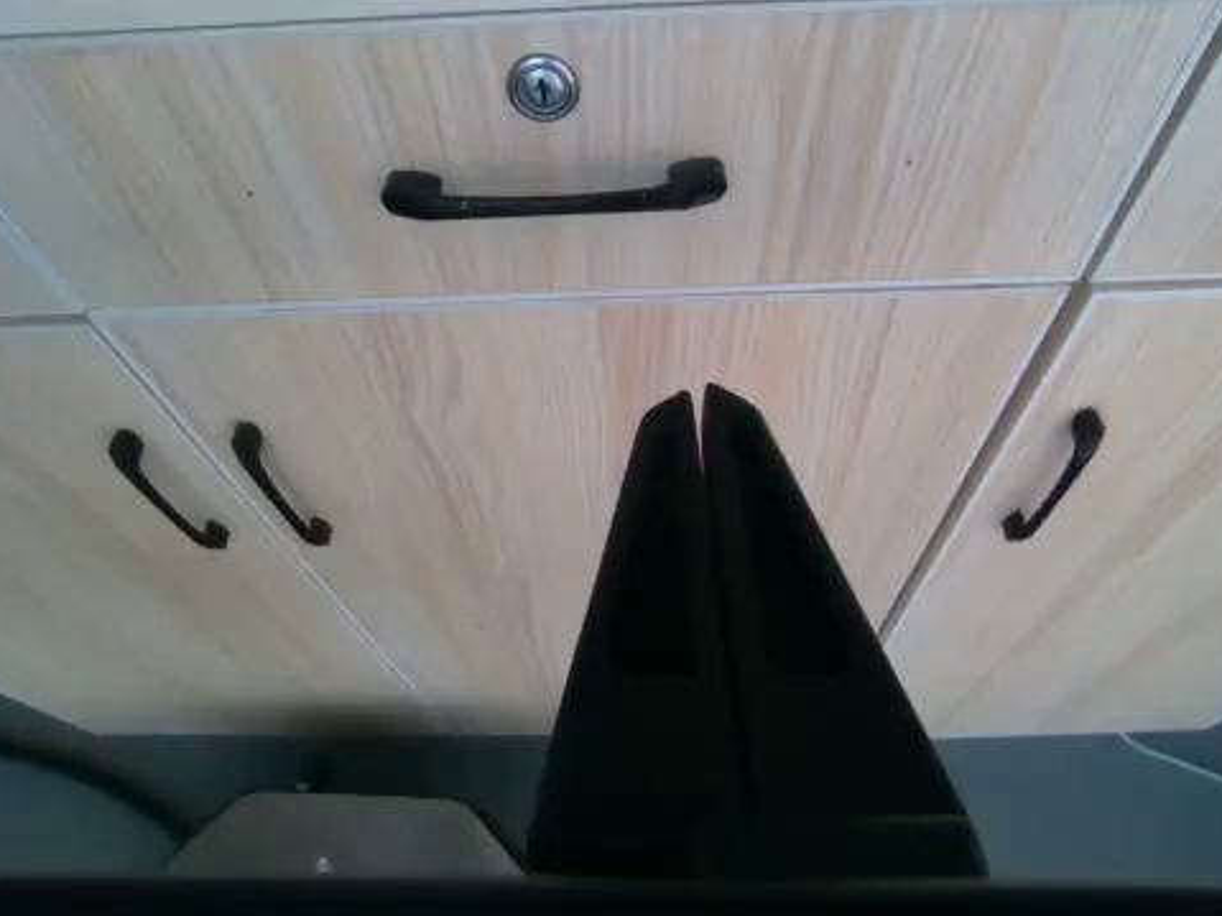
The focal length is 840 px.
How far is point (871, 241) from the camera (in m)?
0.376
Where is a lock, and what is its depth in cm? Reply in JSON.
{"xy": [547, 85], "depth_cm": 29.4}
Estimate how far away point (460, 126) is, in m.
0.306
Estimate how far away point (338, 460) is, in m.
0.506
